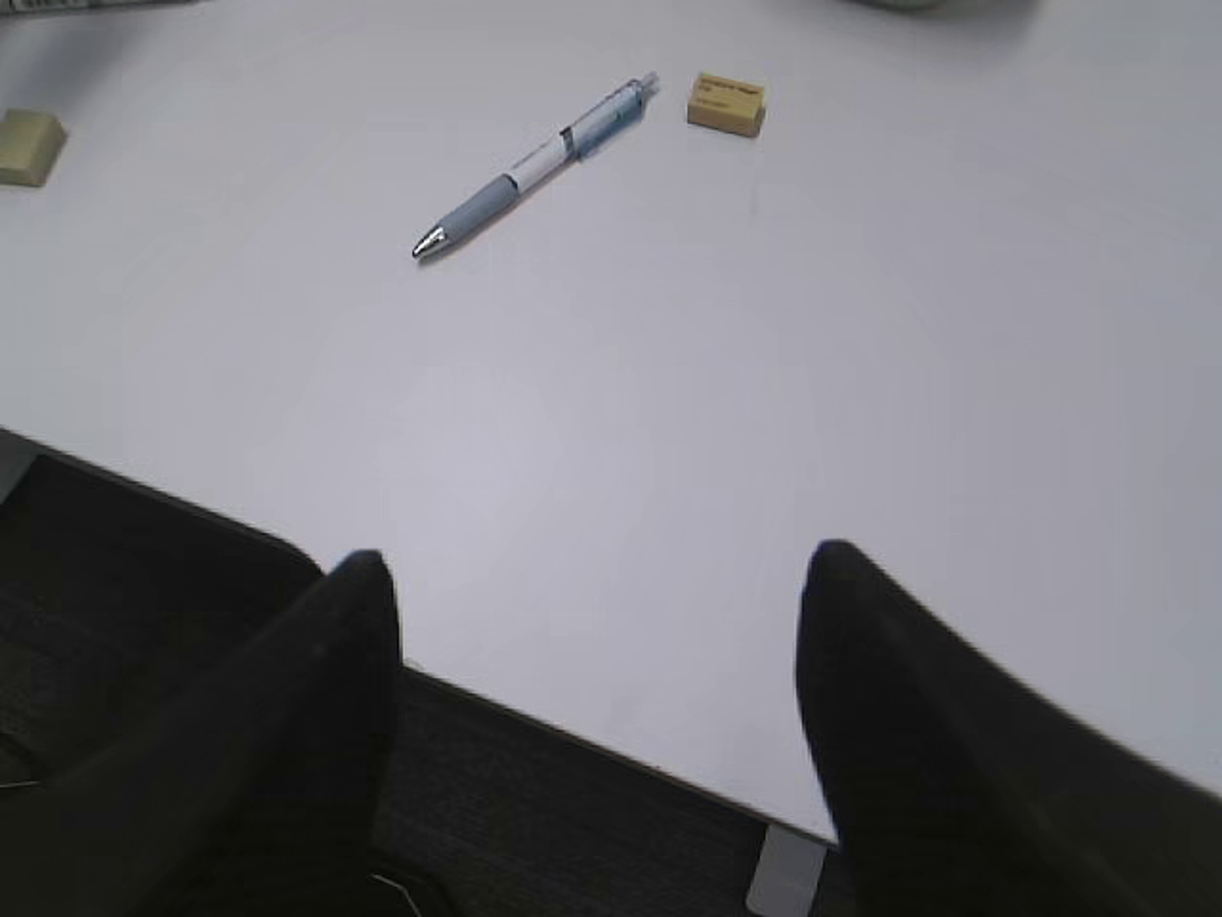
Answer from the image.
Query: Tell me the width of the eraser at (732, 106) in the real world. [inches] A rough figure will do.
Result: 1in
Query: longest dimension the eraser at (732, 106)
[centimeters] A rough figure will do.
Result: 3cm
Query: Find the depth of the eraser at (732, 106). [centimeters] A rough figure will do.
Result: 42cm
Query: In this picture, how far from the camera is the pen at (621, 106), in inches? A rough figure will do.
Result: 17in
